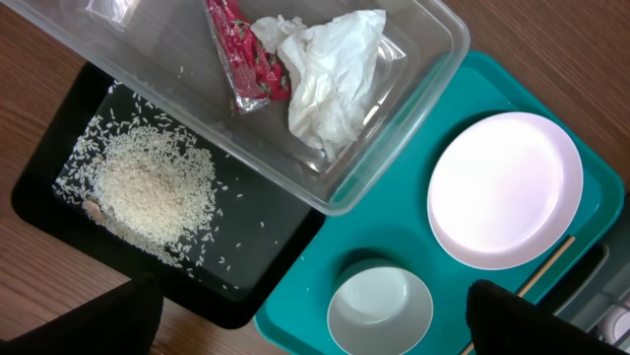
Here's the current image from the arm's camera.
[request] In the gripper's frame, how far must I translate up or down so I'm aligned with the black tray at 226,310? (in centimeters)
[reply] It's 23.9 centimeters down.
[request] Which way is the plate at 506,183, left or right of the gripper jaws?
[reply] It's right for the plate at 506,183.
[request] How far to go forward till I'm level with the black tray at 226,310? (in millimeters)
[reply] 204 millimeters.
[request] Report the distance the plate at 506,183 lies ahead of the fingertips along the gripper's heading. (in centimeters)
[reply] About 27.1 centimeters, forward only.
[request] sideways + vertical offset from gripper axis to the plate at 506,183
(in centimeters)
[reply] Move 22.9 centimeters to the right and 10.2 centimeters down.
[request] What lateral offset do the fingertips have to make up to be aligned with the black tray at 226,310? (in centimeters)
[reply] Just about 10.7 centimeters to the left.
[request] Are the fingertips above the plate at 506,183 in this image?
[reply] No.
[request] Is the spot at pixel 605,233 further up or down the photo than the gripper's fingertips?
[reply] In the photo, the spot at pixel 605,233 appears further up.
